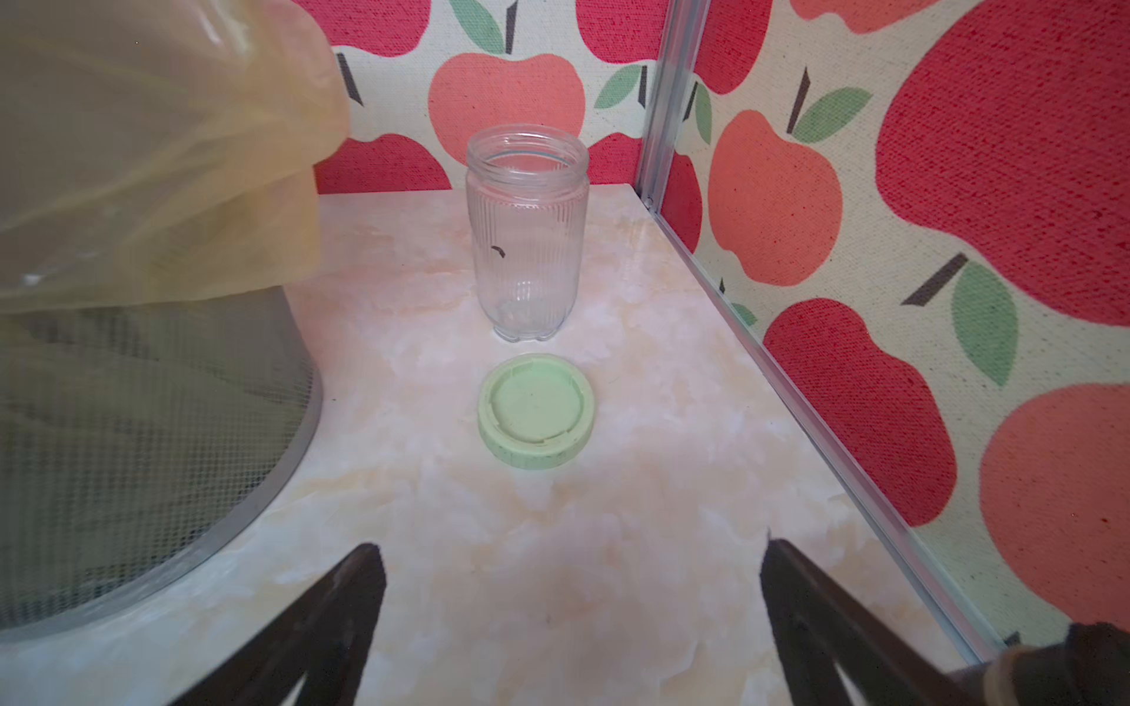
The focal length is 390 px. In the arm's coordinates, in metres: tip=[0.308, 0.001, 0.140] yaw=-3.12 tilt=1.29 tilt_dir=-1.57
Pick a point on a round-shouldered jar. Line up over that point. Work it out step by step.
Round-shouldered jar: pixel (525, 232)
Going straight down, the gripper lands at: (547, 675)
Offset right in the picture ≈ -0.026 m
Offset up in the picture ≈ 0.187 m
Picture right, in the arm's axes = (cos(yaw), sin(yaw)) = (cos(-3.12), sin(-3.12)) = (-1.000, -0.022)
Picture up, in the arm's axes = (-sin(yaw), cos(yaw)) = (0.022, -1.000)
Move = offset right × picture right + offset up × picture up = -0.026 × (-1.000, -0.022) + 0.187 × (0.022, -1.000) = (0.030, -0.186) m
Goal = tip + move = (0.308, 0.001) + (0.030, -0.186) = (0.338, -0.185) m
Distance to move = √(0.030² + (-0.186)²) = 0.188 m
Lined up before the move (within 0.02 m)? 0.188 ≥ 0.02, so no
